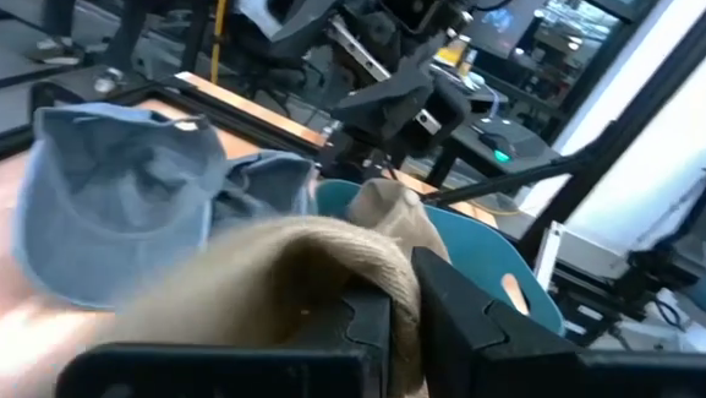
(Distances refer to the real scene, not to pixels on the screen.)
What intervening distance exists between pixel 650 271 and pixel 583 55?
128.59 inches

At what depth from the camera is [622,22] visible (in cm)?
318.8

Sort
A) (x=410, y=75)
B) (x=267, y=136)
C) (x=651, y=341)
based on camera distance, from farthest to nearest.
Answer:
(x=651, y=341), (x=267, y=136), (x=410, y=75)

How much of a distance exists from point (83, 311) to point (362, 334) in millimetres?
368

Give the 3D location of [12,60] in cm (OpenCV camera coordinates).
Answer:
(-193.6, -78.7, 223.0)

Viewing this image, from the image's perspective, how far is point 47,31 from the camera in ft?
8.239

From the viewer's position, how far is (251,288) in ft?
0.322

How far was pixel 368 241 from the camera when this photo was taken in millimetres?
87

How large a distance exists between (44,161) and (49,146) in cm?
1.8

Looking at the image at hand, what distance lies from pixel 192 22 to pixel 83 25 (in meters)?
1.496

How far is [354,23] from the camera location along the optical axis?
319 millimetres

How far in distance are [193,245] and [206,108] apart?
39.9 centimetres

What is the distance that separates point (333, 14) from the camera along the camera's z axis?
30.7 cm

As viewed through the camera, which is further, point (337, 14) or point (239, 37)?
point (239, 37)

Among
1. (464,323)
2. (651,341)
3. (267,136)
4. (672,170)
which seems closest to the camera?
(464,323)

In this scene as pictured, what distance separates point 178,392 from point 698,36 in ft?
2.484

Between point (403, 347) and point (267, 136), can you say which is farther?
point (267, 136)

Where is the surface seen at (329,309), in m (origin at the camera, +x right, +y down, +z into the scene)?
(-0.004, 0.019, 0.069)

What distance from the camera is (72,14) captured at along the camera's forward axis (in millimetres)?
2475

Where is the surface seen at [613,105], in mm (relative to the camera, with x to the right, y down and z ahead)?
(2244, -800, 3372)

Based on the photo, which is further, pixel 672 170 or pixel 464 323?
pixel 672 170

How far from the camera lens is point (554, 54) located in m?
3.394

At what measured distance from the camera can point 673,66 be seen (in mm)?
569
